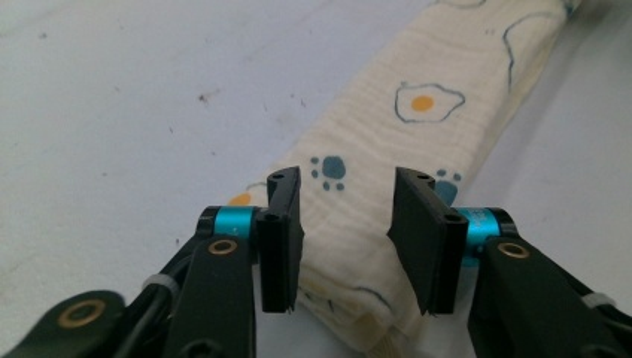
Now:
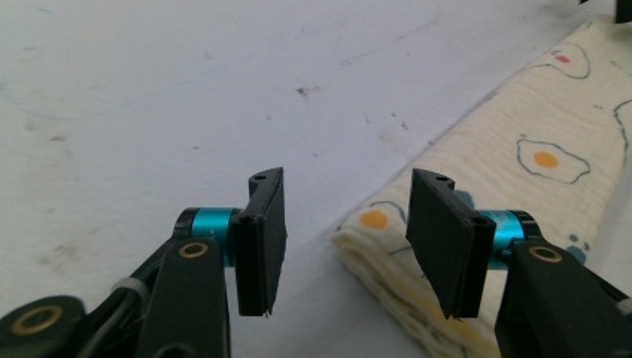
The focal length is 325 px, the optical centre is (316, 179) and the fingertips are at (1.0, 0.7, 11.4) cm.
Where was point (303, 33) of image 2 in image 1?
[206, 43]
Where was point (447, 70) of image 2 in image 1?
[349, 38]
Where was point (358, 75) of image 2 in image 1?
[258, 67]
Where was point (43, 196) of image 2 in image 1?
out of view
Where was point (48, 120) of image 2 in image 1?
out of view
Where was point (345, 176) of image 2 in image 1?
[242, 166]
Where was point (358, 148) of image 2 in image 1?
[255, 136]
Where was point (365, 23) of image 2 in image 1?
[268, 15]
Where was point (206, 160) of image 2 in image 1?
[114, 183]
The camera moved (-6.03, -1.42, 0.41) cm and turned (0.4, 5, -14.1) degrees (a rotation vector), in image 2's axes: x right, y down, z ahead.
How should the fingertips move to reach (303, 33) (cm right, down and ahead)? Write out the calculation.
In image 1: (206, 43)
Lens distortion: small
Corrected for the turn = (206, 43) rotated by (-0.4, -5, 14.1) degrees = (212, 15)
Shift in x = 212 - 303 = -91 px
Pixels from centre = 212 - 316 = -104 px
Depth = (focal length * move right - pixels from centre * move ahead) / shift = (325 * (-6.03) - (-104) * 0.41) / (-91) = (-1959.75 - (-42.64)) / (-91) = -1917.11 / (-91) = 21.1 cm
Right of the camera = (x - centre x) * depth / focal length = (303 - 316) * 21.1 / 325 = -0.8 cm
Down from the camera = (y - centre y) * depth / focal length = (33 - 179) * 21.1 / 325 = -9.5 cm
From the fingertips = (right, down, depth) - fingertips = (-0.8, -9.5, 21.1) - (1.0, 0.7, 11.4) = (-1.8, -10.2, 9.7) cm
Between the fingers? no
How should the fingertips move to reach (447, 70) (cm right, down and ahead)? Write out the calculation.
In image 1: (349, 38)
Lens distortion: small
Corrected for the turn = (349, 38) rotated by (-0.4, -5, 14.1) degrees = (353, 51)
Shift in x = 353 - 447 = -94 px
Pixels from centre = 353 - 316 = 37 px
Depth = (focal length * move right - pixels from centre * move ahead) / shift = (325 * (-6.03) - 37 * 0.41) / (-94) = (-1959.75 - 15.17) / (-94) = -1974.92 / (-94) = 21.0 cm
Right of the camera = (x - centre x) * depth / focal length = (447 - 316) * 21.0 / 325 = 8.5 cm
Down from the camera = (y - centre y) * depth / focal length = (70 - 179) * 21.0 / 325 = -7.0 cm
From the fingertips = (right, down, depth) - fingertips = (8.5, -7.0, 21.0) - (1.0, 0.7, 11.4) = (7.5, -7.7, 9.6) cm
Between the fingers? no
